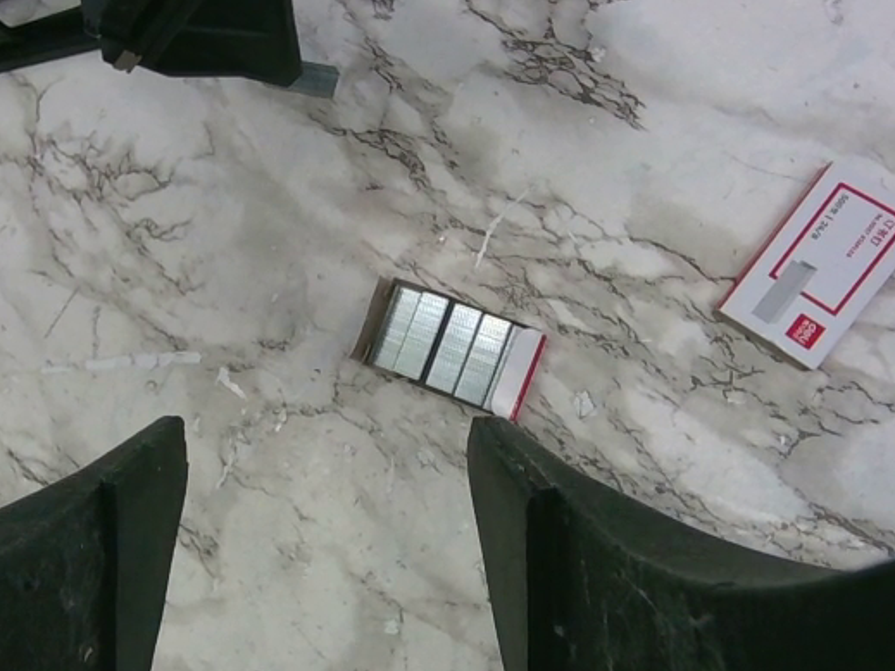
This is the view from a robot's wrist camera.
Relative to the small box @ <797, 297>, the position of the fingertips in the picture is lower.
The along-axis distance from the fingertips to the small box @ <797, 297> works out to 3 in.
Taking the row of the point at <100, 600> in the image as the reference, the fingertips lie above it.
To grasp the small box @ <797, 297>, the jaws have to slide right.
